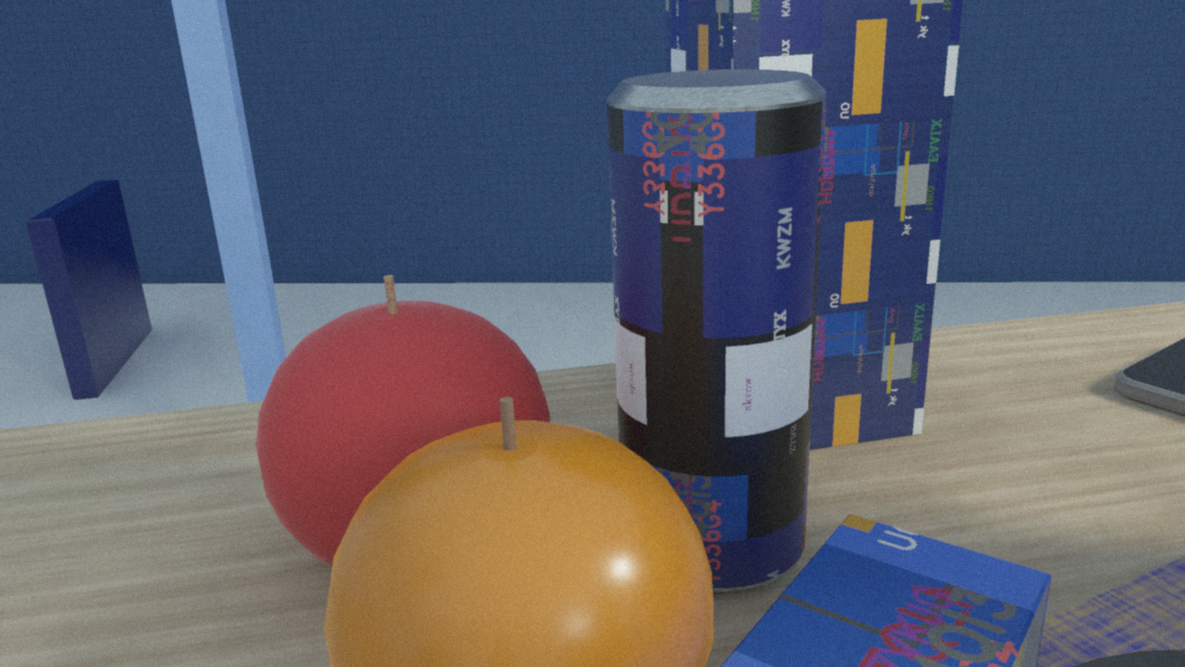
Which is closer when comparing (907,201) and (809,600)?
(809,600)

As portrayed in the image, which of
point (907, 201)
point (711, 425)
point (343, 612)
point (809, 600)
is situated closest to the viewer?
point (343, 612)

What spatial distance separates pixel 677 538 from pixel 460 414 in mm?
76

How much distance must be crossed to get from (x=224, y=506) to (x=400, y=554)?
0.17 meters

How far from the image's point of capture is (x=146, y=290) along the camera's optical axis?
267.0 centimetres

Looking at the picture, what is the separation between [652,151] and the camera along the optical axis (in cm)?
20.7

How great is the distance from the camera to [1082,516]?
10.86 inches

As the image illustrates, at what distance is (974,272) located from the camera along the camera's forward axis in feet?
7.92

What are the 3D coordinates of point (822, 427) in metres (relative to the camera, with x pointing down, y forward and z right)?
(0.033, 0.319, 0.081)

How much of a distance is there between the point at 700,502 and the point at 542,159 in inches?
89.83

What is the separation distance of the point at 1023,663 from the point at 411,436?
14.3 cm

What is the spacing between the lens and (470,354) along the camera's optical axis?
0.777 feet

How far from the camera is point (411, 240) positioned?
258.0 cm

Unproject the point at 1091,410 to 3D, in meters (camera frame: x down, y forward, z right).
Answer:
(0.029, 0.342, 0.187)

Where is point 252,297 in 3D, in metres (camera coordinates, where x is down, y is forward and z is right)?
(-0.053, 1.361, -0.509)

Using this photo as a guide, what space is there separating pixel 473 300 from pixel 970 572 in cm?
229.5

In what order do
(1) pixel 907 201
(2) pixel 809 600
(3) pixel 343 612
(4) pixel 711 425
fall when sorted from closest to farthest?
(3) pixel 343 612 → (2) pixel 809 600 → (4) pixel 711 425 → (1) pixel 907 201

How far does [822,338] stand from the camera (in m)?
0.31

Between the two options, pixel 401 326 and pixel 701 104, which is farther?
pixel 401 326

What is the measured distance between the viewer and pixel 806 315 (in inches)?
8.89

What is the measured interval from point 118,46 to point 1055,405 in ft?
8.93

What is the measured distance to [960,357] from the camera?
1.295 ft
